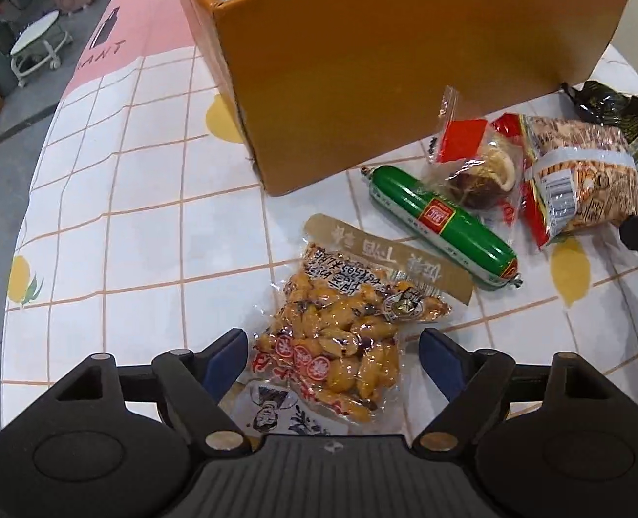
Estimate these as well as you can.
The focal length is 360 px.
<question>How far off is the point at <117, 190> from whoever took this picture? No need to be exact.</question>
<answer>Close to 21 centimetres.</answer>
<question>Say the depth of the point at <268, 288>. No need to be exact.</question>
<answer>Its depth is about 18 centimetres.</answer>
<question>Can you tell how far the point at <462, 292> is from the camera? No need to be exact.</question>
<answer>The depth is 16 centimetres.</answer>
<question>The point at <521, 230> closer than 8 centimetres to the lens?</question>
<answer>Nope</answer>
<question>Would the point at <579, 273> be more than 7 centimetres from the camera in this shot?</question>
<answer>Yep</answer>
